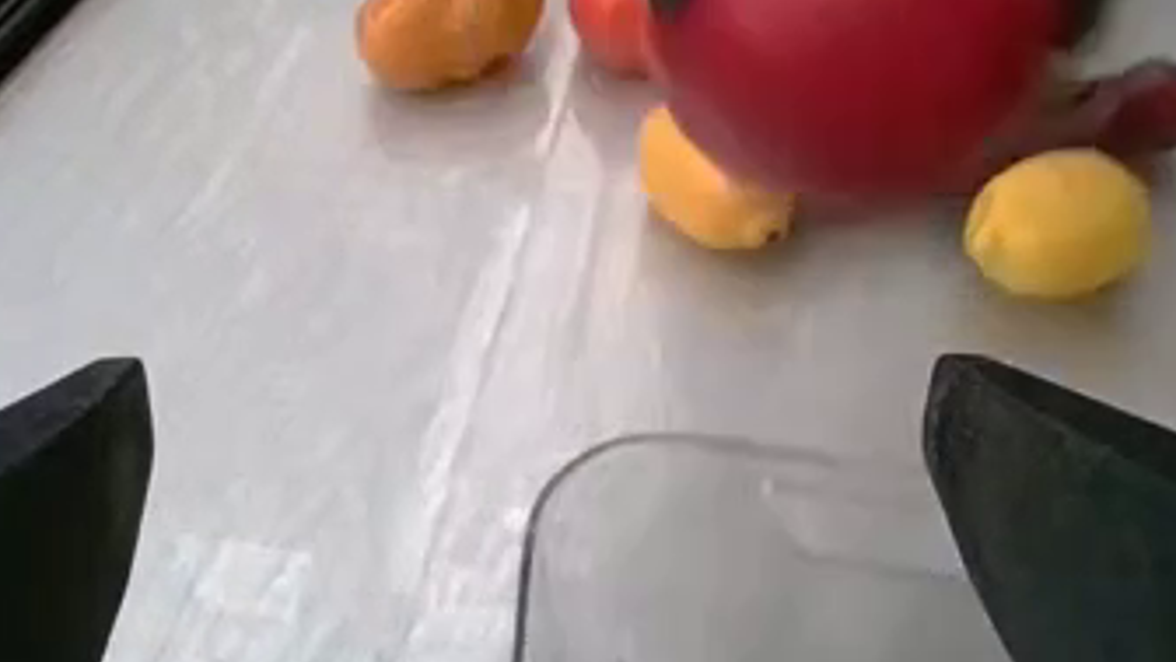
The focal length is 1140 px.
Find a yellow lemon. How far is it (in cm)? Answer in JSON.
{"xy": [1058, 211], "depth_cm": 38.9}
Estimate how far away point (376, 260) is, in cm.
46.8
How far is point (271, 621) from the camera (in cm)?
35.4
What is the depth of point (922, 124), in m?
0.176
